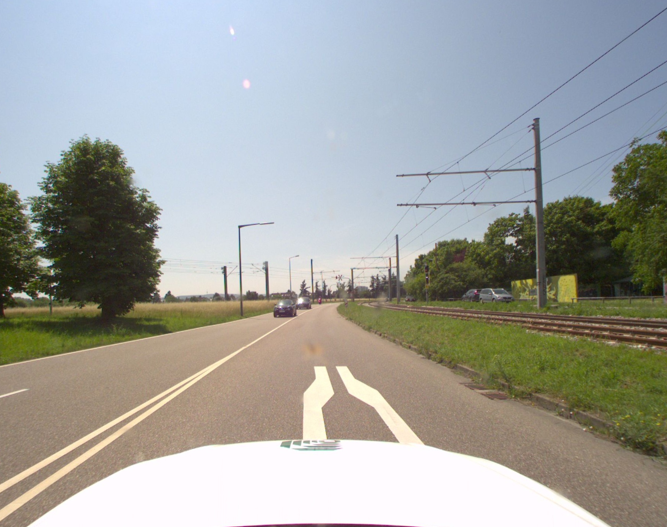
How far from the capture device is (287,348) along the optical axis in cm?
1171

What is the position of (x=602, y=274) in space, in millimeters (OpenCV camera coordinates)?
(37363, 1745, 54949)

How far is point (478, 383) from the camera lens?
22.8ft

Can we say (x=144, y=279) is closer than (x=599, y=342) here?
No

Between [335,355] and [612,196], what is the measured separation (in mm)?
25905

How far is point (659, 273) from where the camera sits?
22844 millimetres

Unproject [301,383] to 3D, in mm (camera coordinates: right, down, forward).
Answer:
(-644, 2277, 6848)

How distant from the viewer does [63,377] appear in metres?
7.24

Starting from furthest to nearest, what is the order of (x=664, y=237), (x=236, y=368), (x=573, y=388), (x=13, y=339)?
(x=664, y=237) → (x=13, y=339) → (x=236, y=368) → (x=573, y=388)

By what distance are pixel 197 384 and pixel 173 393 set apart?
0.55 metres

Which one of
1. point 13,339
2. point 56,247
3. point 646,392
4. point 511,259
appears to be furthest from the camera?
point 511,259

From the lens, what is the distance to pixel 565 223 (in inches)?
2212

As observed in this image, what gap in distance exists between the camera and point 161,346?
12727 mm

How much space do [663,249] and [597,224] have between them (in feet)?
126

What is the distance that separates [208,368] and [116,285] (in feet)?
46.7

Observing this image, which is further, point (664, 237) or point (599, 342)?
point (664, 237)

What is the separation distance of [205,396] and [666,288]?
99.7 feet

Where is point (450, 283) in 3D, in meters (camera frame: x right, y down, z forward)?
(18.44, 3.37, 61.00)

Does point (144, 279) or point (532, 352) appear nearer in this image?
point (532, 352)

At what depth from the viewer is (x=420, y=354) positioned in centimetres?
1047

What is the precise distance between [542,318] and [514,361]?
32.1ft

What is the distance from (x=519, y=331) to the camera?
9519 millimetres

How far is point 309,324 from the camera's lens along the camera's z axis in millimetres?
23378
